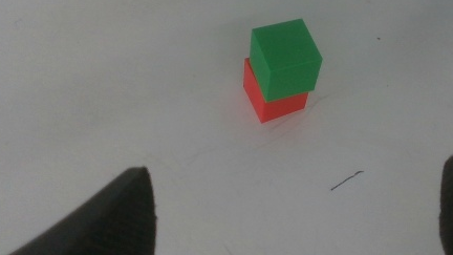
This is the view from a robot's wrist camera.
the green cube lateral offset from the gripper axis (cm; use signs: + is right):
-0.5
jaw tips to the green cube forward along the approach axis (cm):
30.0
